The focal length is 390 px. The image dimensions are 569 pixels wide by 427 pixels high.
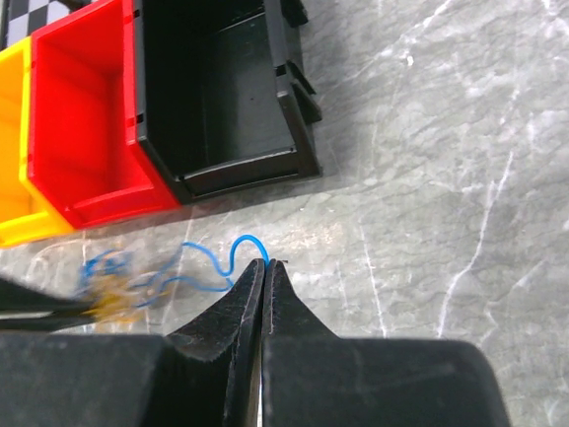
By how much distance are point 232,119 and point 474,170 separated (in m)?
0.200

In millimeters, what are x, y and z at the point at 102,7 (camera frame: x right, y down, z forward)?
(-152, -172, 322)

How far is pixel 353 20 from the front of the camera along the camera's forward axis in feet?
1.035

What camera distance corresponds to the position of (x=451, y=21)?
0.934 ft

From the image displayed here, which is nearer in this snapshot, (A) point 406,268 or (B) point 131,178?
(A) point 406,268

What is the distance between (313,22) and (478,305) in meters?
0.257

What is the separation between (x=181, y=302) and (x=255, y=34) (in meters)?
0.246

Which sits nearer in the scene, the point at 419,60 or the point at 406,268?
the point at 406,268

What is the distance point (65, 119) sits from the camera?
14.29 inches

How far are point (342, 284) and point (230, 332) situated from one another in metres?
0.214

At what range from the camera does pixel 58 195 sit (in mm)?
341

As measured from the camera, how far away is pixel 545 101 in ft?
0.828

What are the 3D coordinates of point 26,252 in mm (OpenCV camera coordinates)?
(-290, 44, 427)

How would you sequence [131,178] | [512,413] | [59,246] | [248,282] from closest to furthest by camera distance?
[248,282] < [512,413] < [131,178] < [59,246]

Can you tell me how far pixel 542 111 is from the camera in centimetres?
25.2

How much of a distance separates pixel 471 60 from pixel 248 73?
17.8cm

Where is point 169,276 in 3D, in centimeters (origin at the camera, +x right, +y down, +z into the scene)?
(-10.4, 5.7, 34.6)

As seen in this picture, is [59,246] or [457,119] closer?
[457,119]

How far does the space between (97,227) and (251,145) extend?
18.8 centimetres

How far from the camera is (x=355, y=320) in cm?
27.6

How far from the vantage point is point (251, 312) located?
0.092 meters

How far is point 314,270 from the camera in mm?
294

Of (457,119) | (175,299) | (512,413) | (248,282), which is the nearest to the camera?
(248,282)
